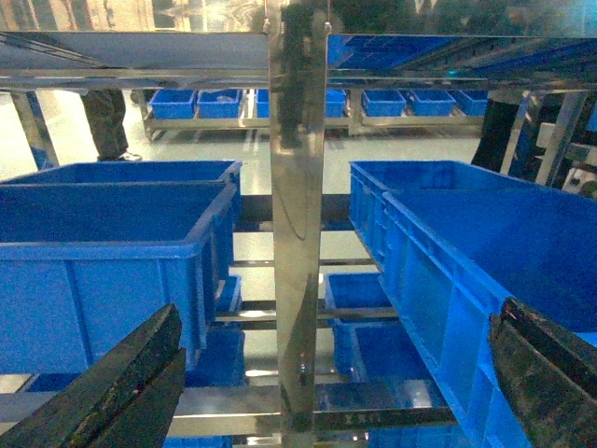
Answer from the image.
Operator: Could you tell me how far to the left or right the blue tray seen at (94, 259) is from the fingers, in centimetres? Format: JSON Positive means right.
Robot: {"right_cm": -23}
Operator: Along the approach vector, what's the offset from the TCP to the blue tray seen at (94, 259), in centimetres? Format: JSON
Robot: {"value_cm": 26}
